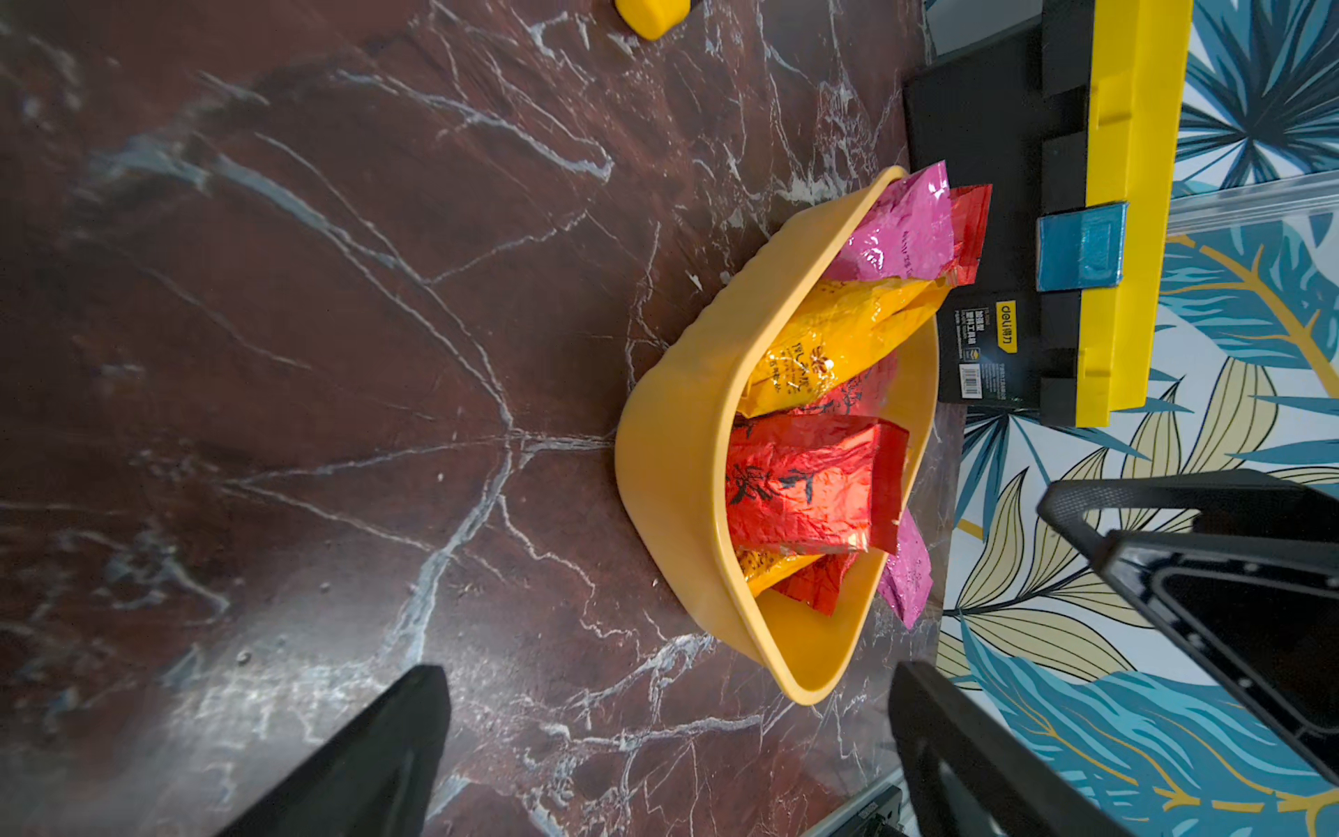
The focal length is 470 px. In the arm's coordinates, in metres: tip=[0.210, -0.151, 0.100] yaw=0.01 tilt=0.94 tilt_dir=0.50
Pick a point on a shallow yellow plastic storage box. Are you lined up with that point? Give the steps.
Shallow yellow plastic storage box: pixel (671, 443)
Going straight down, the gripper lands at: (459, 569)
Gap right in the image ≈ 0.051 m
Gap up in the image ≈ 0.036 m
Image right, in the arm's axes = (cos(yaw), sin(yaw)) = (cos(0.01), sin(0.01)) = (1.000, 0.010)
Image up, in the arm's axes = (-sin(yaw), cos(yaw)) = (-0.010, 1.000)
Move = gap right * image right + gap up * image up = 0.051 * (1.000, 0.010) + 0.036 * (-0.010, 1.000) = (0.051, 0.037) m
Goal = tip + move = (0.210, -0.151) + (0.051, 0.037) = (0.261, -0.114) m
Length of the move = sqrt(0.051^2 + 0.037^2) = 0.063 m
Lined up (within 0.02 m)? 0.063 >= 0.02, so no
